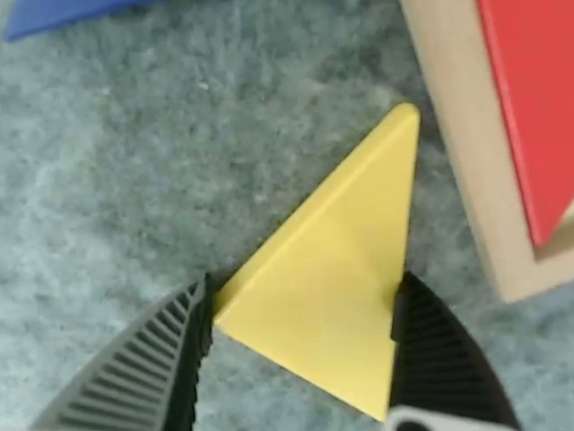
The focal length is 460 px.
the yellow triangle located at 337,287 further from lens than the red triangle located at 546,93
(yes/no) yes
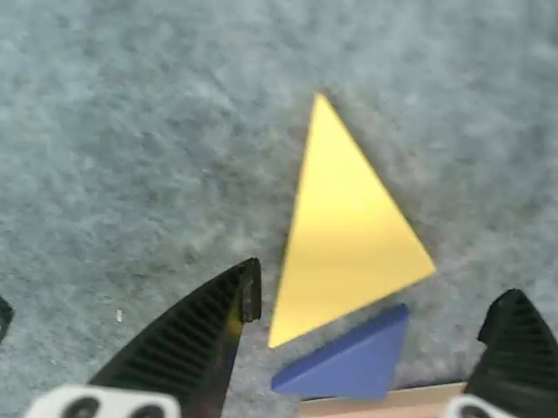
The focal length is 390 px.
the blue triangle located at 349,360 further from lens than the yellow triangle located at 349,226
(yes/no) yes
